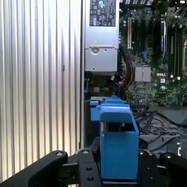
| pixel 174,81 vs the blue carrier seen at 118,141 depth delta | 333 mm |
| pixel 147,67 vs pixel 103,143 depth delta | 327 mm |
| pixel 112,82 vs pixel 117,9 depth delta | 89 mm |
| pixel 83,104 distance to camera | 299 mm |
